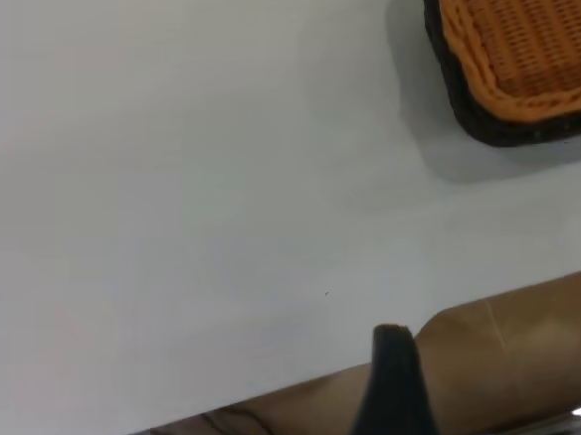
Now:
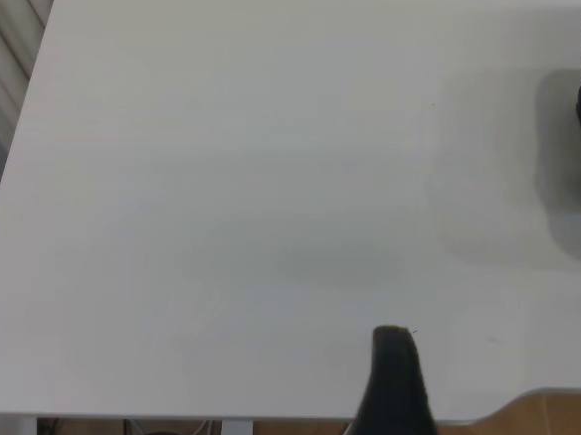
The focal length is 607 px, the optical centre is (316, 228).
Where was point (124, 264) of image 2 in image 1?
[42, 309]
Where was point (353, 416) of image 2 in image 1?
[295, 381]
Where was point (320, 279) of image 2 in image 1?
[232, 268]
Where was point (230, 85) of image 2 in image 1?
[82, 92]
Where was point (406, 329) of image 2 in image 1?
[320, 294]
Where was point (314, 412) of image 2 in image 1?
[261, 388]
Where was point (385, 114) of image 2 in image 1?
[247, 82]
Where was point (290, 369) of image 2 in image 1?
[230, 359]
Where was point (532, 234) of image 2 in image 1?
[410, 169]
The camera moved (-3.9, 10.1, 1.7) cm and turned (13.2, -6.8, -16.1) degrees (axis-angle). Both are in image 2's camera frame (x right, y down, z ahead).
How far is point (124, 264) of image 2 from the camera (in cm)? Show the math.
Match in image 1: (42, 309)
Lens distortion: small
Without the rotation = (42, 309) rotated by (-13.2, 6.8, 16.1) degrees = (84, 378)
Parallax in y = 378 - 264 = 114 px
Pixels from centre = 378 - 228 = 150 px
Depth = (focal length * move down - pixels from centre * move ahead) / parallax = (607 * 10.1 - 150 * 1.7) / 114 = (6130.7 - 255) / 114 = 5875.7 / 114 = 51.5 cm
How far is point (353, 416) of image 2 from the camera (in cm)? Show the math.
Match in image 1: (295, 381)
Lens distortion: small
Without the rotation = (295, 381) rotated by (-13.2, 6.8, 16.1) degrees = (302, 537)
Parallax in y = 537 - 416 = 121 px
Pixels from centre = 537 - 228 = 309 px
Depth = (focal length * move down - pixels from centre * move ahead) / parallax = (607 * 10.1 - 309 * 1.7) / 121 = (6130.7 - 525.3) / 121 = 5605.4 / 121 = 46.3 cm
